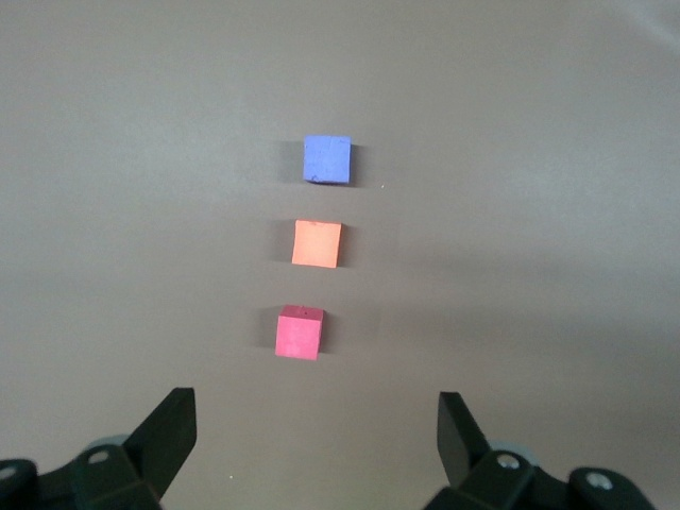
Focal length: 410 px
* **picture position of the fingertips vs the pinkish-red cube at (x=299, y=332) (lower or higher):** lower
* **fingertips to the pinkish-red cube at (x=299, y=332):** 17 inches
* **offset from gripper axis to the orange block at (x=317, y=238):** 1 inch to the left; 2 inches up
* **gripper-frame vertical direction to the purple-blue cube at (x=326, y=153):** up
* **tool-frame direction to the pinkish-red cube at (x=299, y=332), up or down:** down
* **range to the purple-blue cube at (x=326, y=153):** 21 inches
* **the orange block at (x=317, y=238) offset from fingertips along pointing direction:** 16 inches
